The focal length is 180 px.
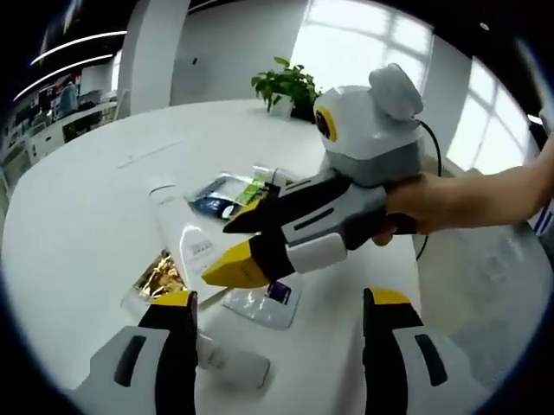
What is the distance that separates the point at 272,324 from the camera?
13.7 centimetres

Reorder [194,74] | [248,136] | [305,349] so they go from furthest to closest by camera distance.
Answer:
[194,74], [248,136], [305,349]

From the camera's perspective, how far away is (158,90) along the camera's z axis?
182.0cm

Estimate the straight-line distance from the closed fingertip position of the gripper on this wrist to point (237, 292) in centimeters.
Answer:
5.6

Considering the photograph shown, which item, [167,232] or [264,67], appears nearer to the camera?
[167,232]

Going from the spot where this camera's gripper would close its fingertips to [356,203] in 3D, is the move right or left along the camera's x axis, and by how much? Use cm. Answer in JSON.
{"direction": "right", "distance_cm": 4.6}

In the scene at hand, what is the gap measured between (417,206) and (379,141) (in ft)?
0.170

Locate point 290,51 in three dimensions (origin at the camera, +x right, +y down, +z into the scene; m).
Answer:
(0.127, -2.088, 1.786)

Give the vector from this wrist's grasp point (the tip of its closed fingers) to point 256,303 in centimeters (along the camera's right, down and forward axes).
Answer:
(-1.9, 3.6, 2.6)

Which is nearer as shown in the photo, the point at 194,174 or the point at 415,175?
the point at 415,175

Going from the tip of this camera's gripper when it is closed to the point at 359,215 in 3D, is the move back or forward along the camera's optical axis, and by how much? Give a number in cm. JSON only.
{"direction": "back", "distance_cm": 2.7}

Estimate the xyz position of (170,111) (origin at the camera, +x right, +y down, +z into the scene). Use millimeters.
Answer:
(-566, -494, 717)

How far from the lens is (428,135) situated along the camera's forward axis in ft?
5.238

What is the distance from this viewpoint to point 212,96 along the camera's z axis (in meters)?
2.441

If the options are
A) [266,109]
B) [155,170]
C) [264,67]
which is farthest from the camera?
[264,67]

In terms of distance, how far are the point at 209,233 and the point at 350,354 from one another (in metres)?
0.200

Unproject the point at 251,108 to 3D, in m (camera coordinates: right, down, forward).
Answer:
(-0.183, -0.618, 1.014)

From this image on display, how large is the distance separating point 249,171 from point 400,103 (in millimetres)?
296

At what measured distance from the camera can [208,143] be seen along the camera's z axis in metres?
0.420

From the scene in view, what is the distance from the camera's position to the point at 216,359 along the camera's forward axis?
0.333 ft

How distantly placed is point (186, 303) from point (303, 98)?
101.4 centimetres

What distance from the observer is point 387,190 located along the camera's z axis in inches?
4.02

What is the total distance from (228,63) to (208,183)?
287.9cm

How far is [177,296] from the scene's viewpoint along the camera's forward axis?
8.6 cm

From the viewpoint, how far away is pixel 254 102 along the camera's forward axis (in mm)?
1316

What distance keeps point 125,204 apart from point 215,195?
0.485ft

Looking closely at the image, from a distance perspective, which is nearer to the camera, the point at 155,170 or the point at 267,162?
the point at 155,170
